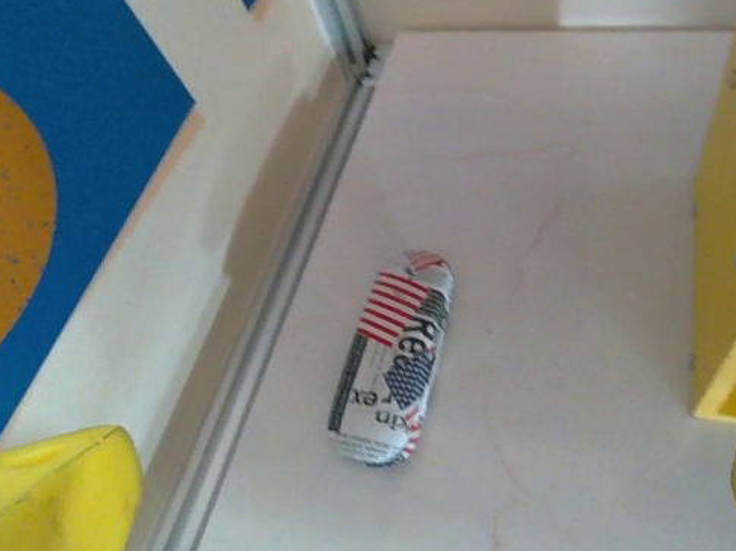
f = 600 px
Distance of the printed can seen at [395, 360] from the lens?
a. 26.5 cm
b. 40.3 cm
b
What's the grasp width for the printed can seen at [395, 360]?
a. 1.5 cm
b. 0.7 cm
c. 3.0 cm
d. 6.2 cm
d
longest dimension the printed can seen at [395, 360]
a. 15.8 cm
b. 30.7 cm
a
